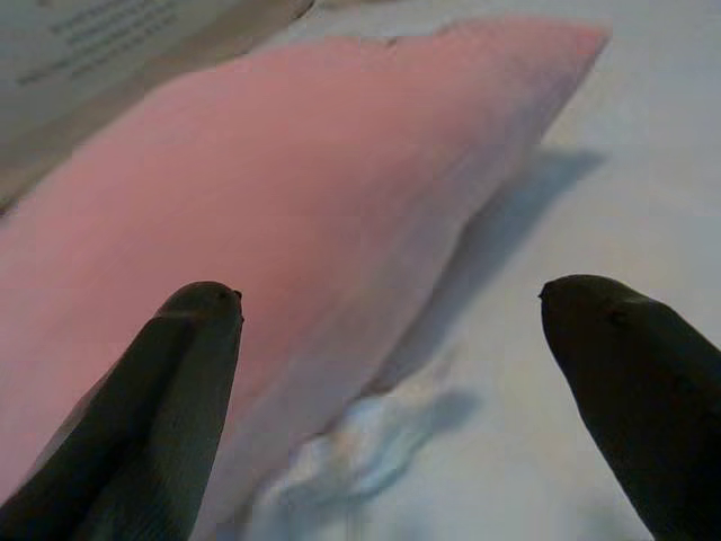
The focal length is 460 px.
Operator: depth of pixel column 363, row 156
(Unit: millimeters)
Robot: 200 millimeters
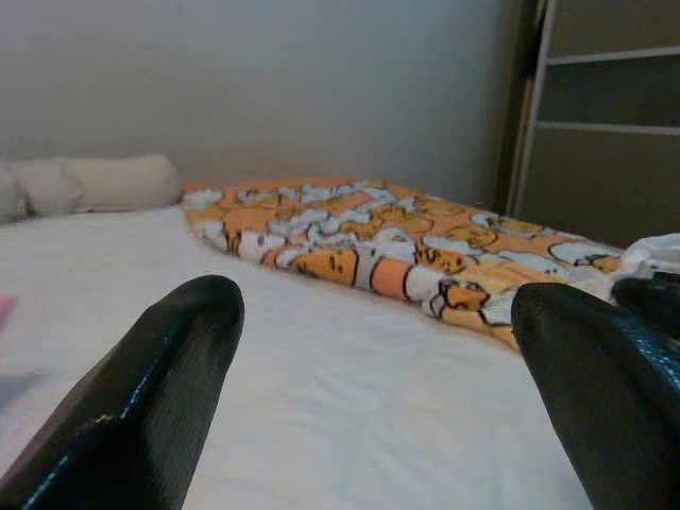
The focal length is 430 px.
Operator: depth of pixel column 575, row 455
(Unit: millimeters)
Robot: 80 millimeters
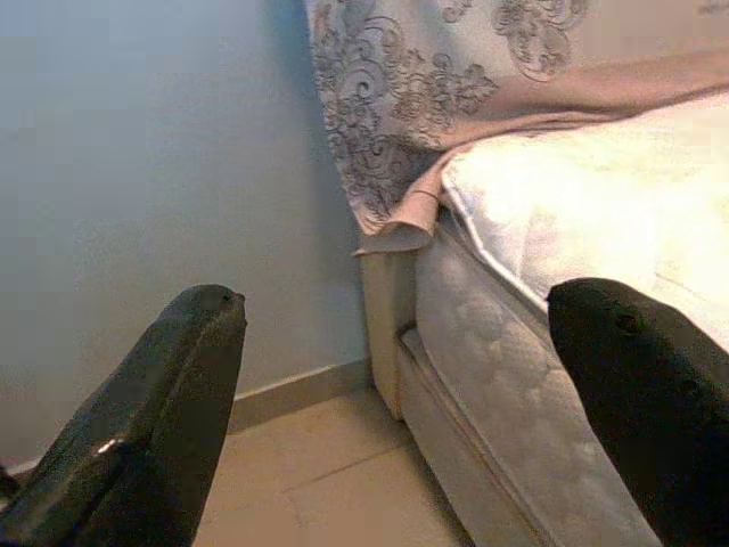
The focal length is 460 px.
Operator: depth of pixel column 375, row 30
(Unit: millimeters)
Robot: 533 millimeters
